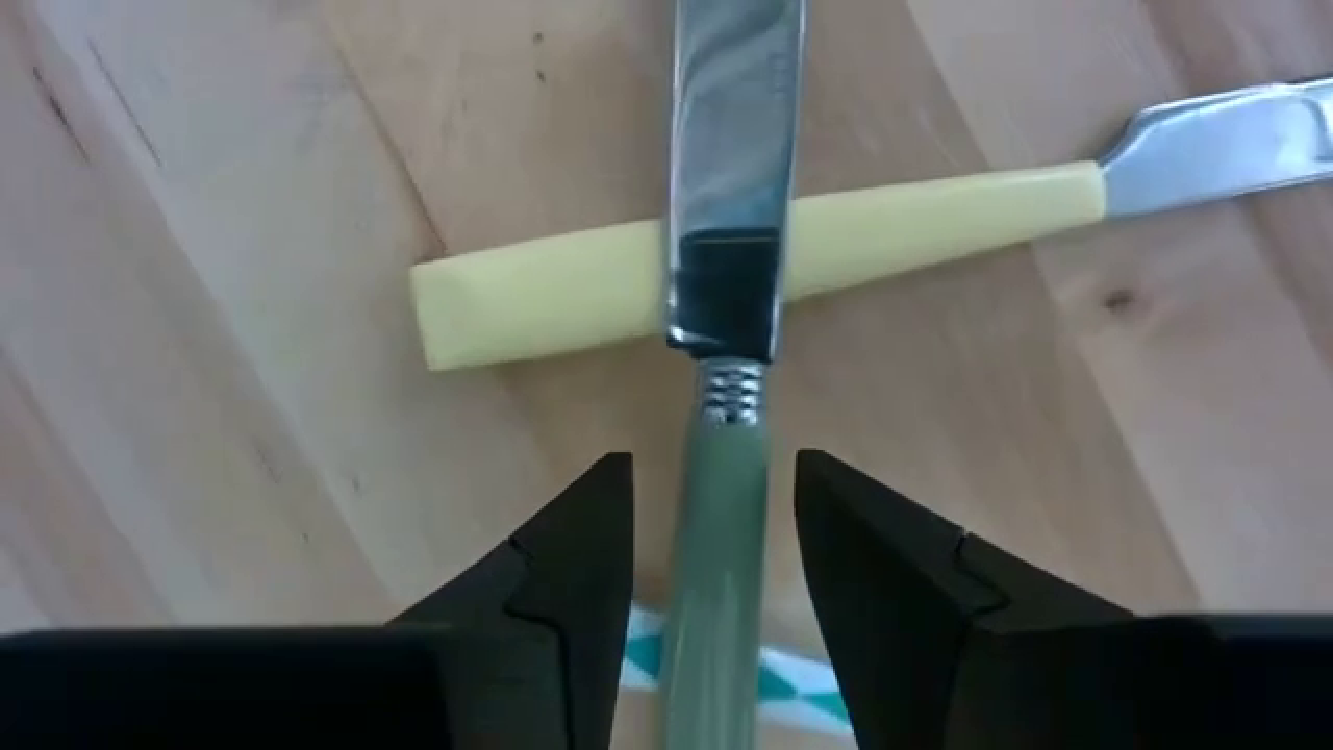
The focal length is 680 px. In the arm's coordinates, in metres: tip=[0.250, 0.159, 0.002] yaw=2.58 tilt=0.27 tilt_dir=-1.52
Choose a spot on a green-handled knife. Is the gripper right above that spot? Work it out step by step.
Green-handled knife: pixel (713, 546)
Spot straight below the gripper: (730, 486)
Error right in the image ≈ -0.003 m
Error up in the image ≈ -0.009 m
Image right, in the arm's axes = (cos(yaw), sin(yaw)) = (cos(2.58), sin(2.58)) = (-0.846, 0.533)
Image up, in the arm's axes = (-sin(yaw), cos(yaw)) = (-0.533, -0.846)
Move = error right × image right + error up × image up = -0.003 × (-0.846, 0.533) + (-0.009) × (-0.533, -0.846) = (0.007, 0.006) m
New position = tip + move = (0.250, 0.159) + (0.007, 0.006) = (0.257, 0.165) m
Distance to move = √(0.007² + 0.006²) = 0.009 m
Lined up (within 0.02 m)? 0.009 < 0.02, so yes
